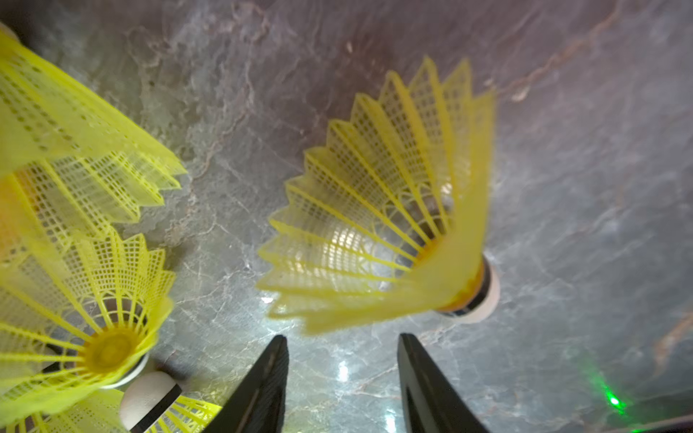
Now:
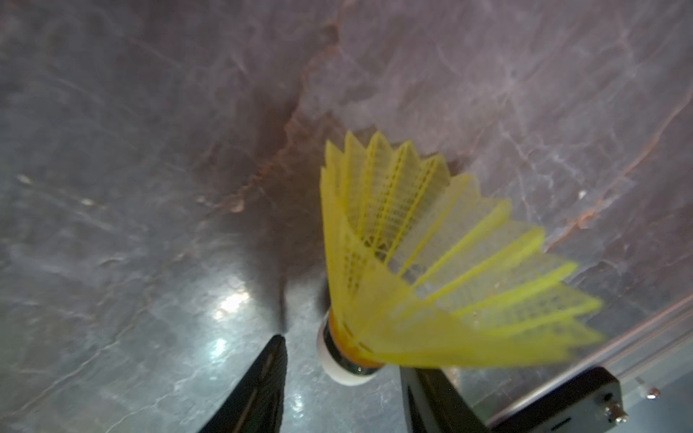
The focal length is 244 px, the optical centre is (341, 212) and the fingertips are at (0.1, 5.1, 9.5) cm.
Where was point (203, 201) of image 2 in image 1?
[490, 84]
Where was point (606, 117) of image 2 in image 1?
out of view
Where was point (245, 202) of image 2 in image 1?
[530, 90]
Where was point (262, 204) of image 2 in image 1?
[547, 93]
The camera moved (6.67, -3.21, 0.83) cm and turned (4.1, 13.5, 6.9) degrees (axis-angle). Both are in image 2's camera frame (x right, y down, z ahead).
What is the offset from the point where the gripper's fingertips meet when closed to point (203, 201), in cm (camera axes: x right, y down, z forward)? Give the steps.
In image 1: (490, 84)
Lens distortion: small
With the camera's turn undone = (490, 84) rotated by (-4.1, -13.5, -6.9) degrees = (404, 105)
Parallax in x = 404 − 203 = 201 px
Pixels from centre = 404 − 341 = 63 px
Depth = (focal length × move right − pixels from centre × move ahead) / parallax = (244 × 6.67 − 63 × 0.83) / 201 = (1627.48 − 52.29) / 201 = 1575.19 / 201 = 7.8 cm
Right of the camera = (x − centre x) × depth / focal length = (203 − 341) × 7.8 / 244 = -4.4 cm
Down from the camera = (y − centre y) × depth / focal length = (201 − 212) × 7.8 / 244 = -0.4 cm
From the fingertips = (right, down, depth) − fingertips = (-4.4, -0.4, 7.8) − (0.1, 5.1, 9.5) = (-4.5, -5.5, -1.7) cm
Would closing now pinch that exact spot? no
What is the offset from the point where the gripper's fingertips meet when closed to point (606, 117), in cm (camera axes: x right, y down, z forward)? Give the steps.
In image 1: out of view, so can't triangulate
Estimated depth ≈ 9.4 cm
Right of the camera ≈ 10.3 cm
Down from the camera ≈ -3.4 cm
From the fingertips = (right, down, depth) − fingertips = (10.3, -3.4, 9.4) − (0.1, 5.1, 9.5) = (10.2, -8.5, -0.1) cm
Would closing now pinch that exact spot? no
